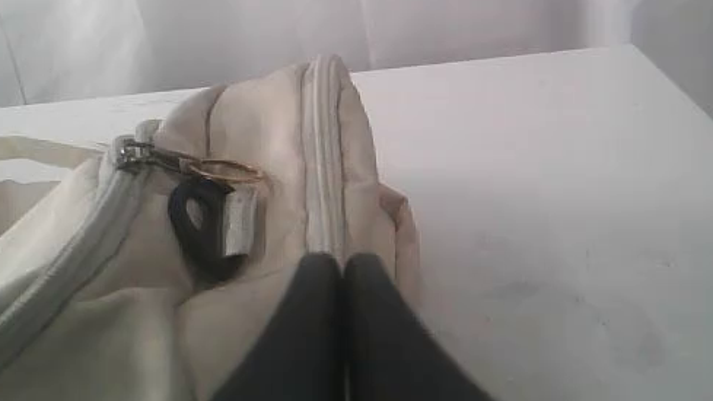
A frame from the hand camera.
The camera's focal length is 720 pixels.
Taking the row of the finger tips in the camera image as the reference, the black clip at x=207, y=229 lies above it.
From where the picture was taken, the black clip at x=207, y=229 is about 26.9 cm away.
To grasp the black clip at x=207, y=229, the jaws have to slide left.
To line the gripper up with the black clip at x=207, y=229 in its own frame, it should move 4.5 cm left and 5.8 cm down.
